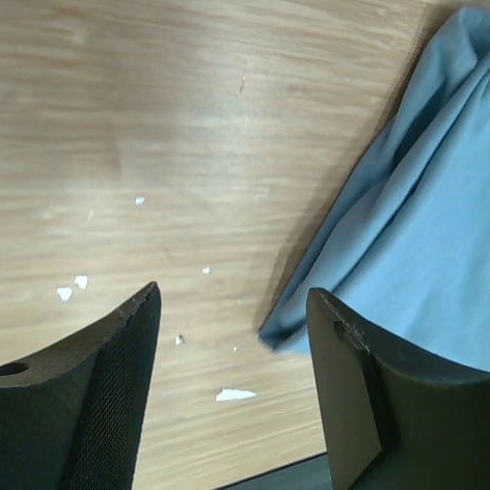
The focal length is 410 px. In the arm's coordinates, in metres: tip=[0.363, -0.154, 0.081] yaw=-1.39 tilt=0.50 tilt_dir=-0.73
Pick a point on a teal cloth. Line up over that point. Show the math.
Teal cloth: at (446, 238)
Going straight down, the gripper lands at: (182, 209)
Offset right in the picture ≈ 0.178 m
Offset up in the picture ≈ -0.051 m
Picture right, in the arm's axes = (cos(yaw), sin(yaw)) = (cos(-1.39), sin(-1.39)) = (0.180, -0.984)
Picture up, in the arm's axes = (-sin(yaw), cos(yaw)) = (0.984, 0.180)
Move = offset right × picture right + offset up × picture up = 0.178 × (0.180, -0.984) + (-0.051) × (0.984, 0.180) = (-0.018, -0.184) m
New position = tip + move = (0.363, -0.154) + (-0.018, -0.184) = (0.345, -0.338) m
Distance to move = √((-0.018)² + (-0.184)²) = 0.185 m
Lined up to begin with (within 0.02 m)? 0.185 ≥ 0.02, so no
